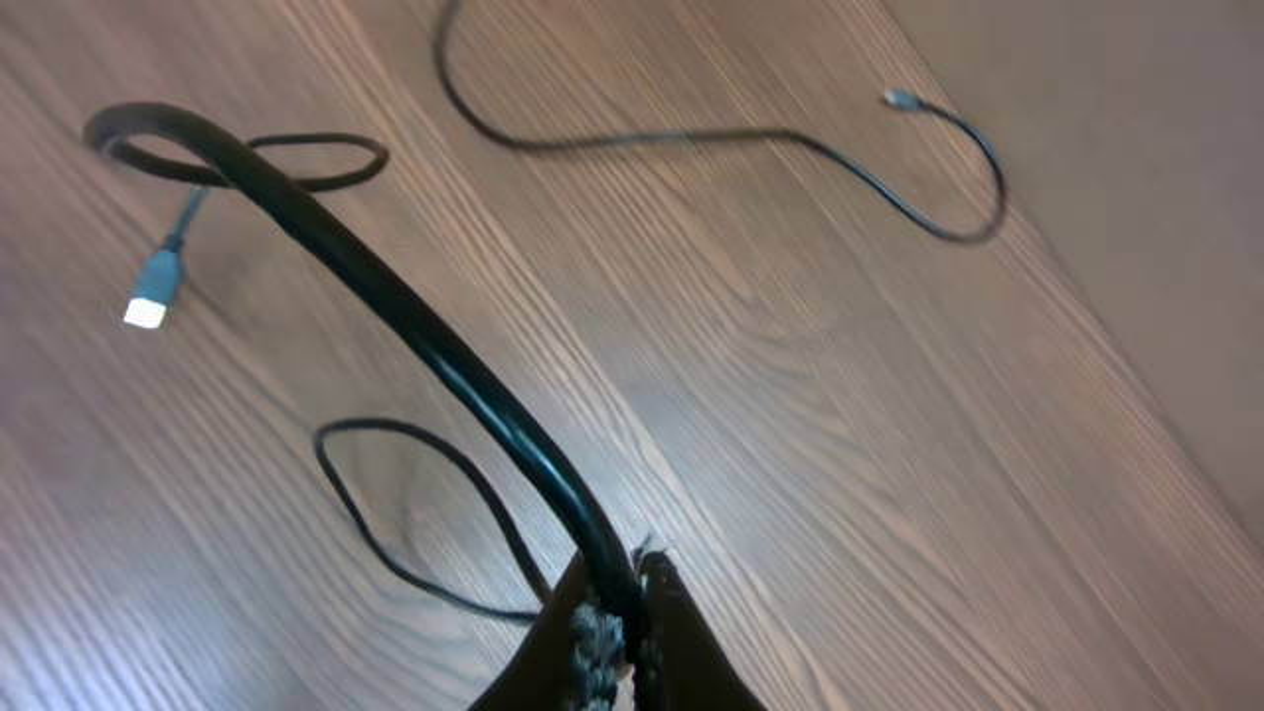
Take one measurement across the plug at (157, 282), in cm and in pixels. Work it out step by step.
True size ≈ 4.7 cm
Edge pixels: (142, 326), (170, 248)
Apparent size = √((170 − 142)² + (326 − 248)²) = 83 px
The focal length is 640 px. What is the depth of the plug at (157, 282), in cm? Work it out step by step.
Depth = focal length × true size / apparent size = 640 × 4.7 / 83 = 36.2 cm
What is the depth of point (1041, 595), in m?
0.482
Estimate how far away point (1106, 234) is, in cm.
49.7
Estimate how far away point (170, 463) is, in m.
0.348
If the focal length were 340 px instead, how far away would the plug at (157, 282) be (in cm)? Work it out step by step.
Depth = focal length × true size / apparent size = 340 × 4.7 / 83 = 19.3 cm
